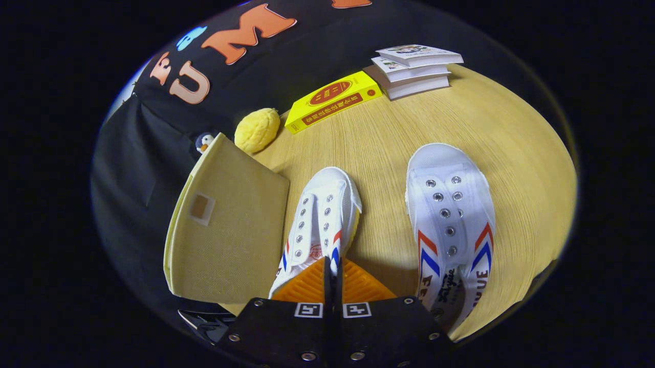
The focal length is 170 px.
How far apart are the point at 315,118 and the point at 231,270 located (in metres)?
0.408

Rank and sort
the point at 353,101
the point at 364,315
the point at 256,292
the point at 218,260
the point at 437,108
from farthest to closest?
the point at 353,101
the point at 437,108
the point at 256,292
the point at 218,260
the point at 364,315

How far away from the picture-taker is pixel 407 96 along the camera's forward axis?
0.914ft

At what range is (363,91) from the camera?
318mm

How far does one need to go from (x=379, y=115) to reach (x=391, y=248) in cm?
27.2

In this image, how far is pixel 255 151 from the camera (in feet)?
1.605

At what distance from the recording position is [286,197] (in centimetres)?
30.0

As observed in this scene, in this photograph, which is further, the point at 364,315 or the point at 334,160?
the point at 334,160

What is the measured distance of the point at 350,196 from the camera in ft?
0.572

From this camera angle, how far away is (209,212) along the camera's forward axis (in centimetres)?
15.9

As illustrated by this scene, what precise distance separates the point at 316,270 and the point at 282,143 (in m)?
0.419

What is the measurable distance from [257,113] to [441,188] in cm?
53.2

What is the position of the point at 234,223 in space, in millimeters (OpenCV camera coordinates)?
(-127, 48, 186)

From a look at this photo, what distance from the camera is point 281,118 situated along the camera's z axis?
1.935 ft

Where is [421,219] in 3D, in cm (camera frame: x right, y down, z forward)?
(7.3, 2.7, 12.3)

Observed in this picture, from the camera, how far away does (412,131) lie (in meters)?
0.228

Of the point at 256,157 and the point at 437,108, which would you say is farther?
the point at 256,157
